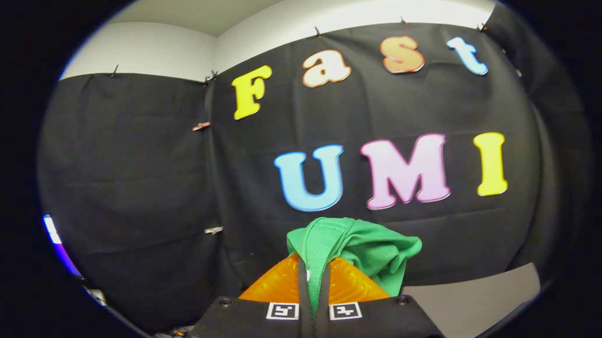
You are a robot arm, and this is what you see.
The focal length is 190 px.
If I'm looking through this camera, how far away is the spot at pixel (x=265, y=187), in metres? ~0.954 m.
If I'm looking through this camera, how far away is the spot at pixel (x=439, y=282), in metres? ~0.560 m.
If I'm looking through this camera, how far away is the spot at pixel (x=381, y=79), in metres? ~0.707 m.
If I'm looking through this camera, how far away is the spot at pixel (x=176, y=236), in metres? ~0.816 m.
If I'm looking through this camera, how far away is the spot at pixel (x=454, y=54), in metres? ~0.519 m.
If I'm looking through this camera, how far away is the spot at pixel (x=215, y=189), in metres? ~1.085 m.
